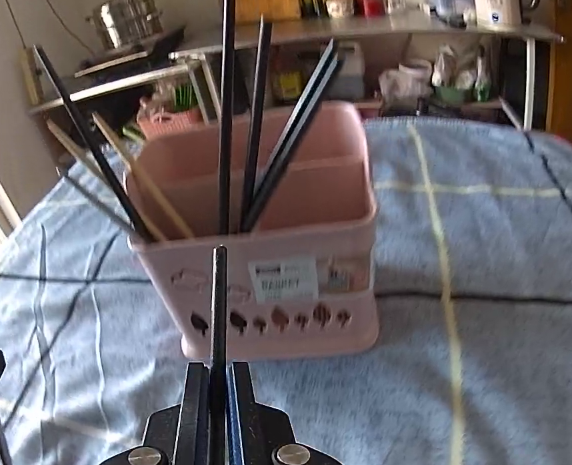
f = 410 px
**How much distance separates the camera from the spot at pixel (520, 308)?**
27.6 cm

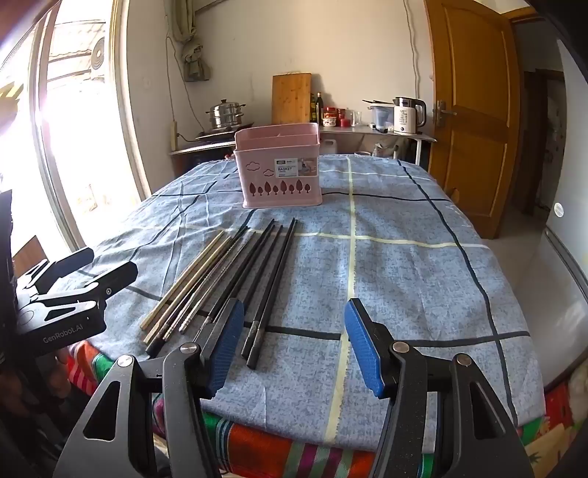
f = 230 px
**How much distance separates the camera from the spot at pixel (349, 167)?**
57.5 cm

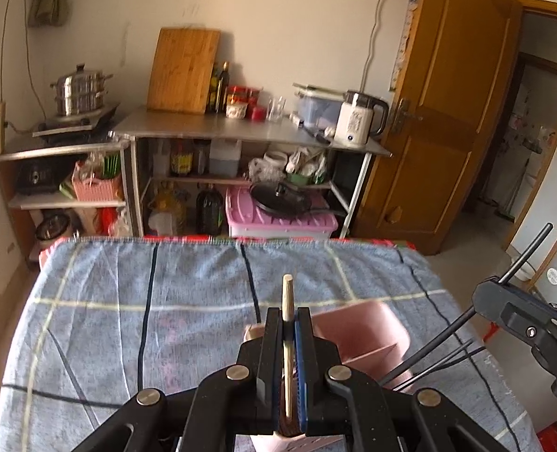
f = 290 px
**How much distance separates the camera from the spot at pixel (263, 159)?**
150.6 cm

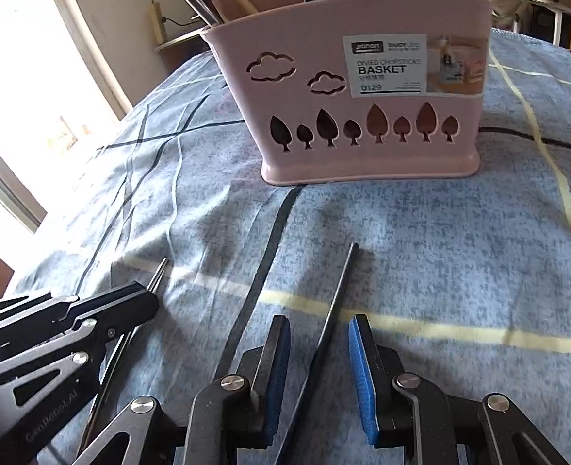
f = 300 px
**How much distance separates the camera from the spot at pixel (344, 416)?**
10.0 cm

